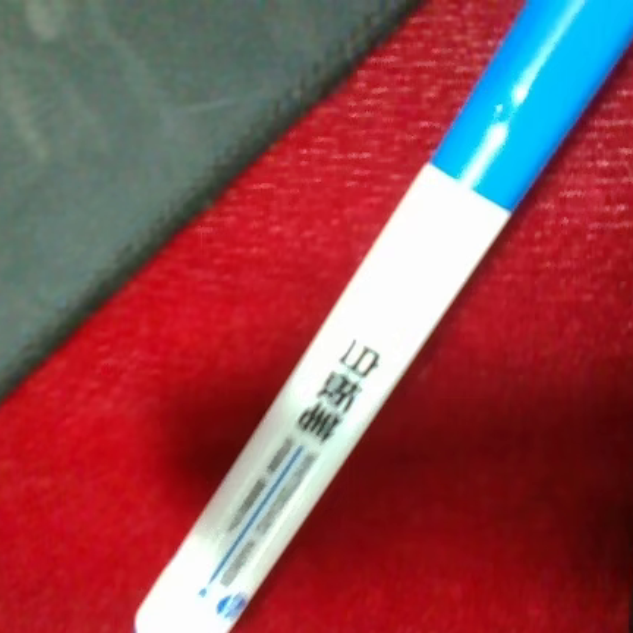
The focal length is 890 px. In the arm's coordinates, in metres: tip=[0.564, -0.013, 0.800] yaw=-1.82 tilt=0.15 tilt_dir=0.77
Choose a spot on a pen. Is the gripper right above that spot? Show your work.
Pen: at (564, 44)
Going straight down, the gripper lands at: (288, 471)
Gap right in the picture ≈ 0.037 m
Gap up in the picture ≈ 0.068 m
Picture right, in the arm's axes = (cos(yaw), sin(yaw)) = (cos(-1.82), sin(-1.82)) = (-0.247, -0.969)
Picture up, in the arm's axes = (-sin(yaw), cos(yaw)) = (0.969, -0.247)
Move = gap right × picture right + gap up × picture up = 0.037 × (-0.247, -0.969) + 0.068 × (0.969, -0.247) = (0.057, -0.053) m
Target = tip + move = (0.564, -0.013) + (0.057, -0.053) = (0.621, -0.066) m
Distance to move = √(0.057² + (-0.053)²) = 0.078 m
Lined up (within 0.02 m)? 0.078 ≥ 0.02, so no
